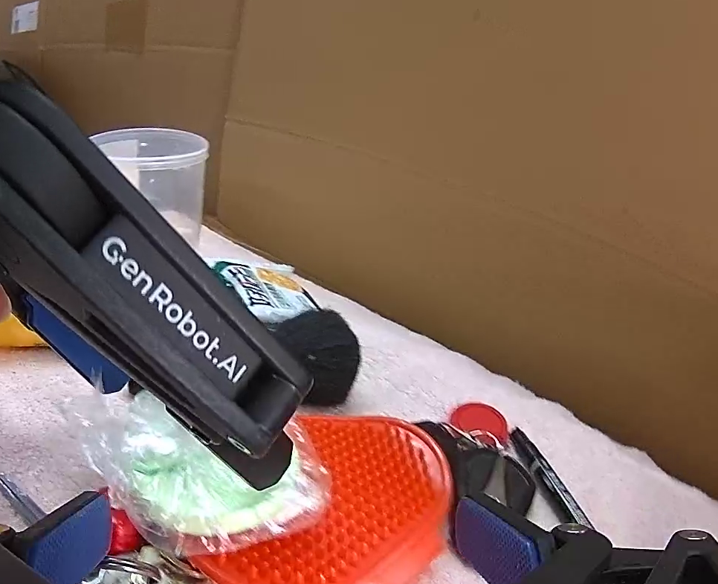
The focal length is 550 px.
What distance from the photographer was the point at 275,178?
0.448 meters

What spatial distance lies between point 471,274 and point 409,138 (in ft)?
0.334

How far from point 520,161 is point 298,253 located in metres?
0.195

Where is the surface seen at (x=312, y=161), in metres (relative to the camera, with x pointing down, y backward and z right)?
(-0.101, -0.426, -0.034)

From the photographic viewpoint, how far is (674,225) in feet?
0.971

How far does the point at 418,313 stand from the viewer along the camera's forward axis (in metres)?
0.404

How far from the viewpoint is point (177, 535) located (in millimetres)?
152

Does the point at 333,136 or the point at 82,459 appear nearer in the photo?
the point at 82,459

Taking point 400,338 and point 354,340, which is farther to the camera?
point 400,338

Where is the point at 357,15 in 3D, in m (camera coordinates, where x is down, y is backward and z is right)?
(-0.202, -0.375, 0.005)

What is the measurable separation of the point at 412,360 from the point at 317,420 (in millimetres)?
104

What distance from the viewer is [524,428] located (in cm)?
28.6

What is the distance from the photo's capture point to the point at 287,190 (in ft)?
1.457

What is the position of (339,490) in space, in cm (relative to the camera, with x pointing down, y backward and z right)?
(7.2, -19.5, -0.6)

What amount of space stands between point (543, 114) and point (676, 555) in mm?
300

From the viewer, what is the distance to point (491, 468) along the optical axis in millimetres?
228

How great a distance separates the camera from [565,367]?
0.352m

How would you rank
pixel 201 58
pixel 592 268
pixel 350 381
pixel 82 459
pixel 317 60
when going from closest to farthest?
pixel 82 459, pixel 350 381, pixel 592 268, pixel 317 60, pixel 201 58

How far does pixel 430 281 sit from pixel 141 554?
0.927 feet

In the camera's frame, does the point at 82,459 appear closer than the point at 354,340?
Yes

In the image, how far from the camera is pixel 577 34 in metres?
0.300

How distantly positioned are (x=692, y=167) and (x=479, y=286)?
0.165 metres

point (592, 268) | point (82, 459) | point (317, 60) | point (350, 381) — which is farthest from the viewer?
point (317, 60)
